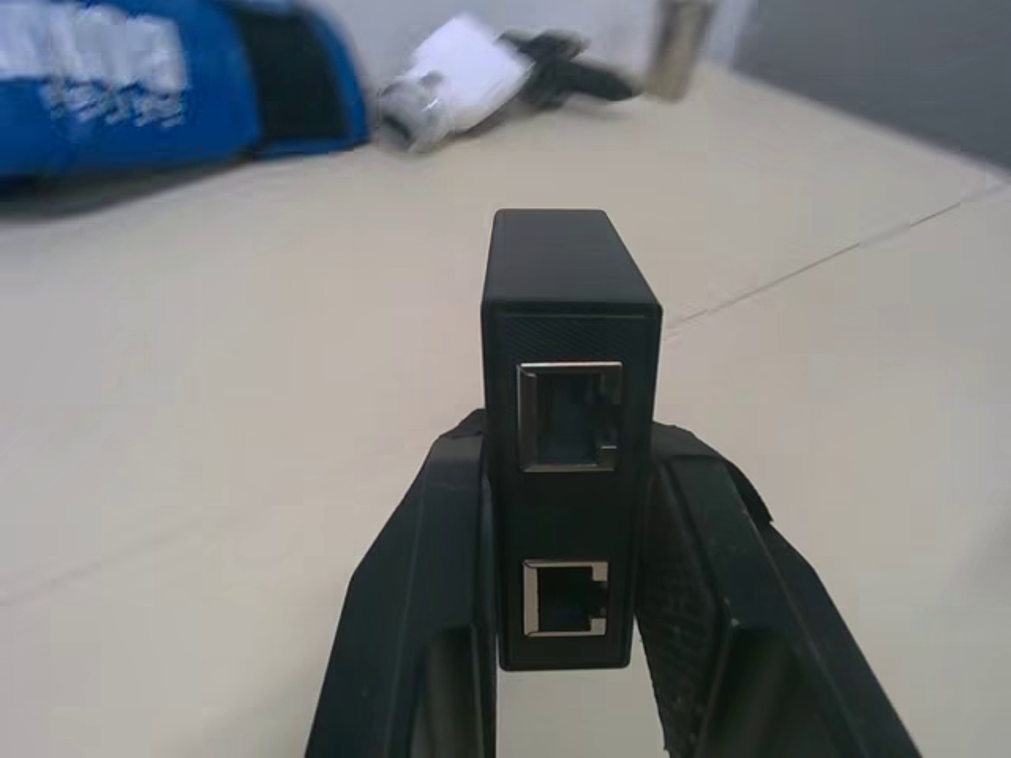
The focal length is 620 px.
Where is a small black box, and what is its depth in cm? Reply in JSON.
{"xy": [571, 311], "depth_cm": 6.9}
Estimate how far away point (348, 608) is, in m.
0.061
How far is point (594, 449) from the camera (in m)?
0.073
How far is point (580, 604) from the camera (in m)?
0.080
